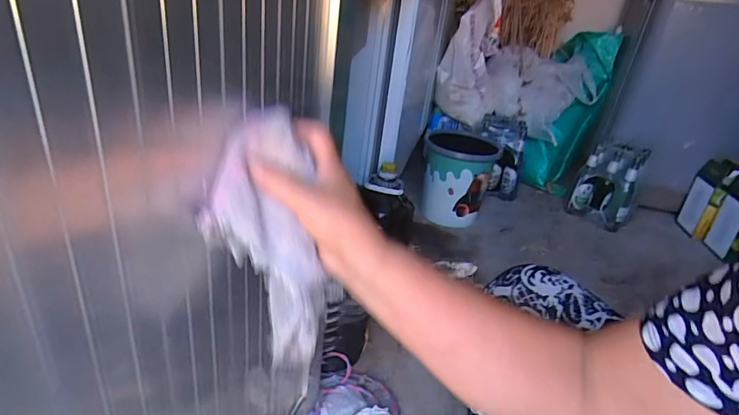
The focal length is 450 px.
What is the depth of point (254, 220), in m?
0.336
